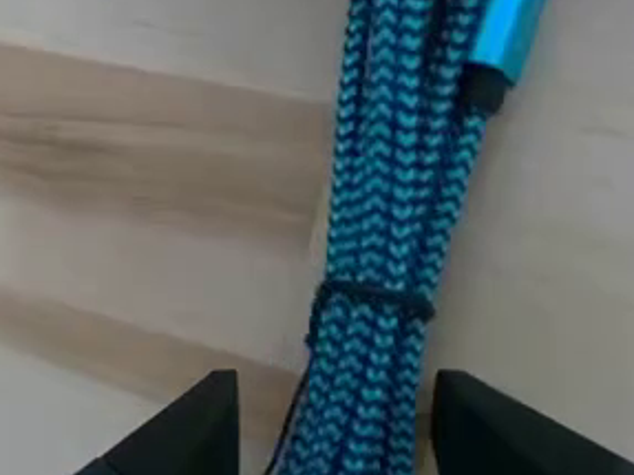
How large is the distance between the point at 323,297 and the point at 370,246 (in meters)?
0.010

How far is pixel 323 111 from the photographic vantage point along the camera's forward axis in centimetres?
11.6

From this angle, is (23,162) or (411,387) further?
(23,162)

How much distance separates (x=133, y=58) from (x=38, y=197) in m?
0.030

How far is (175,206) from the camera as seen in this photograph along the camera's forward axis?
4.74 inches

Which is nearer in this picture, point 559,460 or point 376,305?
point 559,460

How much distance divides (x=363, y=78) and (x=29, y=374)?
0.077 metres

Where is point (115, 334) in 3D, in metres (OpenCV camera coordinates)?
(-0.035, 0.017, 0.121)

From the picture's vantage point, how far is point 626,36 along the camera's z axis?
0.354 feet

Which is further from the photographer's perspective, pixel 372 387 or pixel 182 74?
pixel 182 74

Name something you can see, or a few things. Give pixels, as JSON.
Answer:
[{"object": "bundled teal braided cable", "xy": [396, 250]}]

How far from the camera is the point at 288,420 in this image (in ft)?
0.368

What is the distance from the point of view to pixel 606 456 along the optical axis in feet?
0.251

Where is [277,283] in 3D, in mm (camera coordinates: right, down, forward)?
(-7, 8, 116)

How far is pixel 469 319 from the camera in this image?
109 mm

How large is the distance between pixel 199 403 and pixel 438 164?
0.047 meters

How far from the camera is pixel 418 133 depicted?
0.104m

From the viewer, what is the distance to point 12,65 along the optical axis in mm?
129
